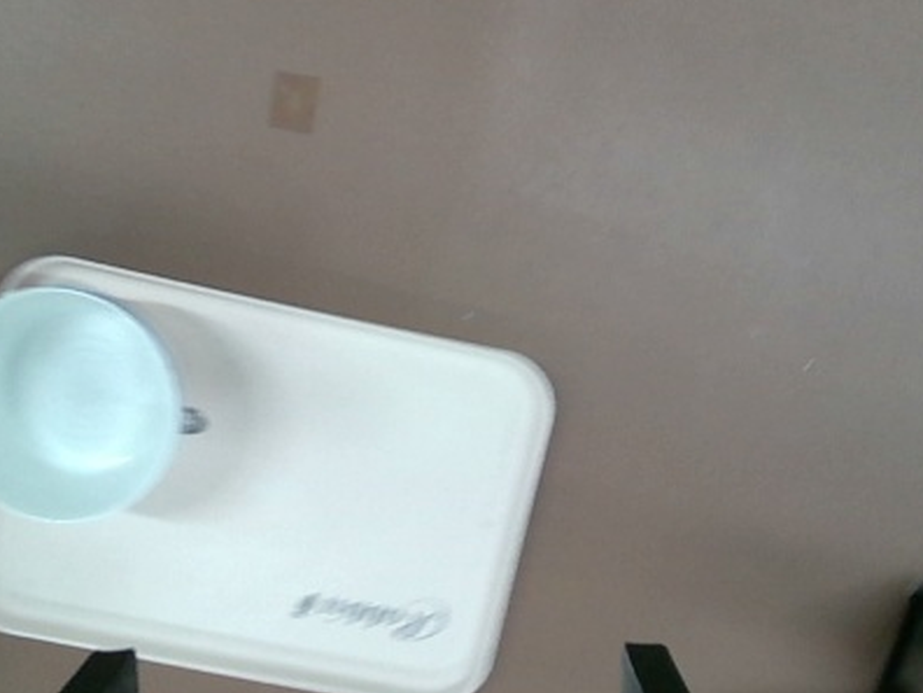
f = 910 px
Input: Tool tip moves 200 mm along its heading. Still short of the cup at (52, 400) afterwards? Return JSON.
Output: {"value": true}
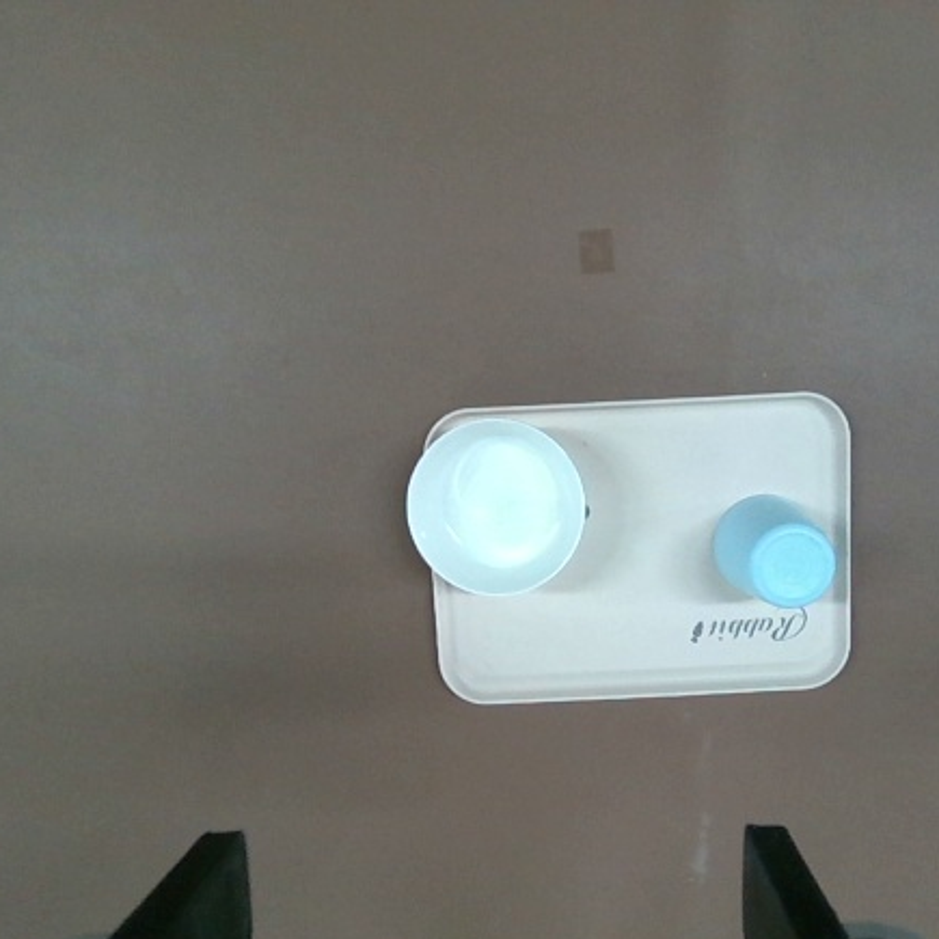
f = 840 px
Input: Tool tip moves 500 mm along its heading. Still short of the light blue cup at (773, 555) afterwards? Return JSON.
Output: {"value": false}
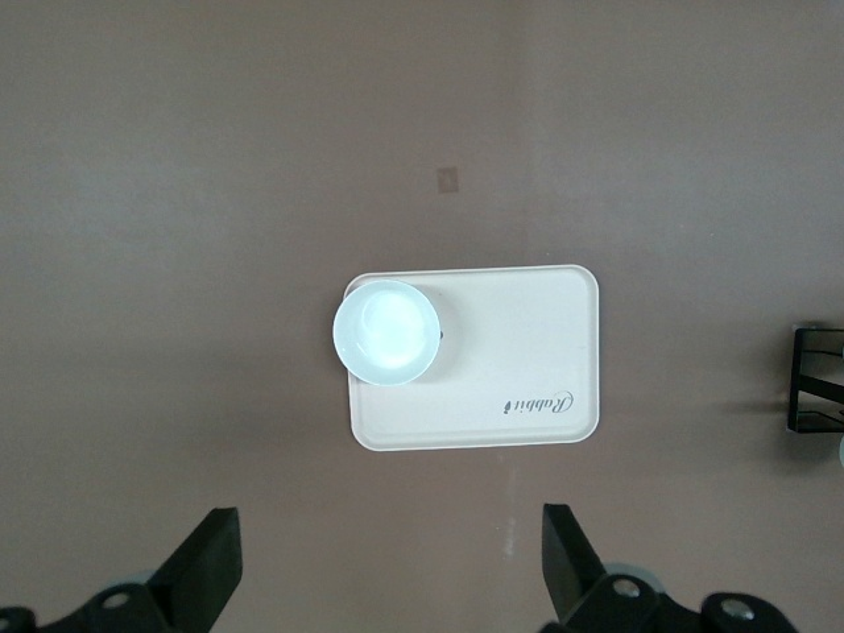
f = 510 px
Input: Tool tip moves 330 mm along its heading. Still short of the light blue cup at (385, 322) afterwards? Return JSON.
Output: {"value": true}
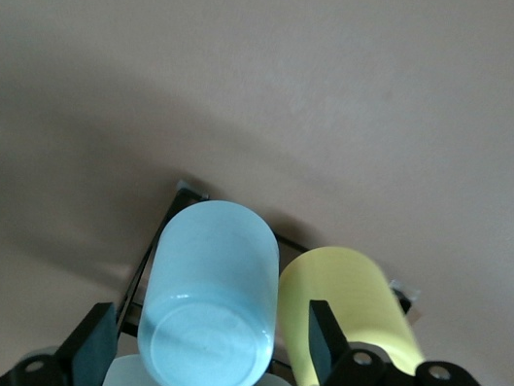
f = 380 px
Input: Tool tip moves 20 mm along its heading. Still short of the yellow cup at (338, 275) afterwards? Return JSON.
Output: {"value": true}
